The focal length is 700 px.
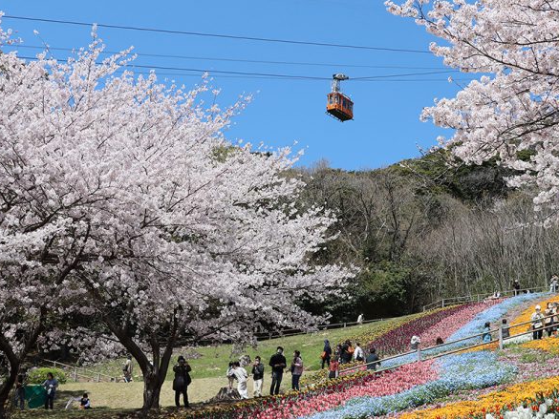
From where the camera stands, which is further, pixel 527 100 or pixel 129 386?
pixel 129 386

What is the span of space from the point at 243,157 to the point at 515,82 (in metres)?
11.2

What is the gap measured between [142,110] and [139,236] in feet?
15.5

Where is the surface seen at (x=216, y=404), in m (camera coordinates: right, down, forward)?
(-1.61, 4.97, 17.93)

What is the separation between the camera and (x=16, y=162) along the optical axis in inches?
417

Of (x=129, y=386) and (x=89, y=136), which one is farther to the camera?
(x=129, y=386)

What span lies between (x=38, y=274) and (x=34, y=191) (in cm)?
159

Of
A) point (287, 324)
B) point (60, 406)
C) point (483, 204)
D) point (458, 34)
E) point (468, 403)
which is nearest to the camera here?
point (458, 34)

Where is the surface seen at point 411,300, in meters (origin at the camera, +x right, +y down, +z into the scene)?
(8.83, 6.08, 47.14)

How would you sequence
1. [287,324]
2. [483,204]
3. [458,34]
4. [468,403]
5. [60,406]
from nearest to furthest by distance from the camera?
[458,34]
[468,403]
[287,324]
[60,406]
[483,204]

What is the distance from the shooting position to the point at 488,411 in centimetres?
821

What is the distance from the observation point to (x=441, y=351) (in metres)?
21.3

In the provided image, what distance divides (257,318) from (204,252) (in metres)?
4.88

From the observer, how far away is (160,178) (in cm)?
1201

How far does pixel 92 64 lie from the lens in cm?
1377

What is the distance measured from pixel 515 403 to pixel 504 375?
5.14 m

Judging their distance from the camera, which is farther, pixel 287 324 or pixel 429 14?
pixel 287 324

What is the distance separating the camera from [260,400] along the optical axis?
644 inches

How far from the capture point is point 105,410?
1694 centimetres

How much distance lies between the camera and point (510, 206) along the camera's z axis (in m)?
49.6

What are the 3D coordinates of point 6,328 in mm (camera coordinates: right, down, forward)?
(-5714, 2497, 14699)

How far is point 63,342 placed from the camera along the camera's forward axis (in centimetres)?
1729

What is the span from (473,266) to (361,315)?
34.0 feet
